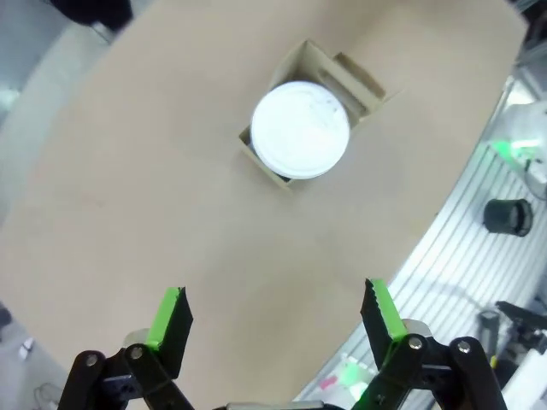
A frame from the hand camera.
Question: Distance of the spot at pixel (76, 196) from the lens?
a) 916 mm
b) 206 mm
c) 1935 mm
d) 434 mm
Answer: d

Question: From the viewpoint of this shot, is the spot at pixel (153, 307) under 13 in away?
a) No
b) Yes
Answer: a

